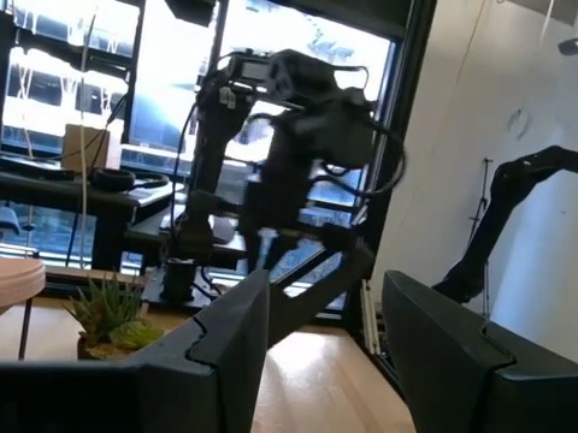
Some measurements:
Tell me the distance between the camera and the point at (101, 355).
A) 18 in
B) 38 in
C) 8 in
A) 18 in
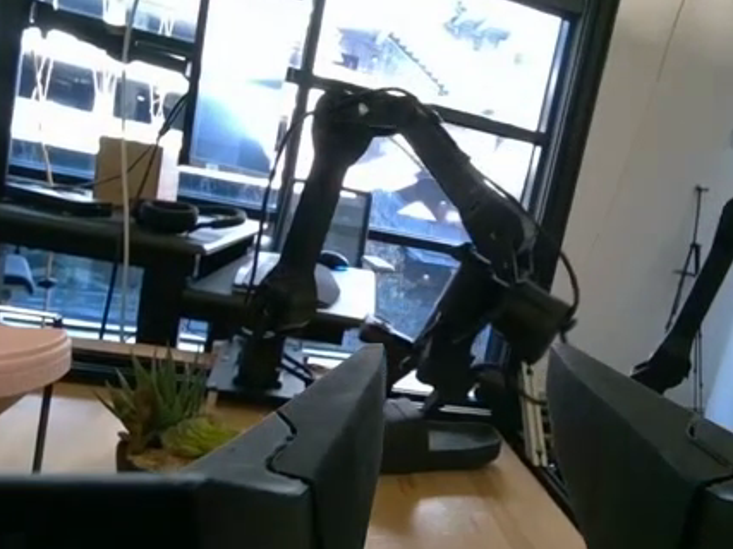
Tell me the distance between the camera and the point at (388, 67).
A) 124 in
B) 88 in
A) 124 in
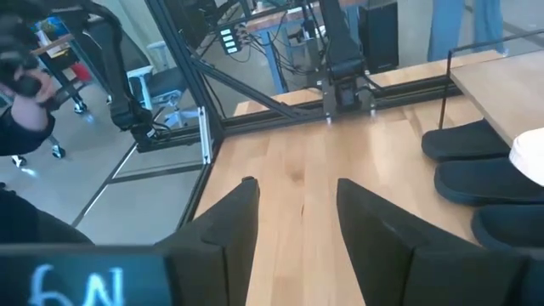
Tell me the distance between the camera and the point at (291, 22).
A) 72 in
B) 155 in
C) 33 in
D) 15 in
A) 72 in
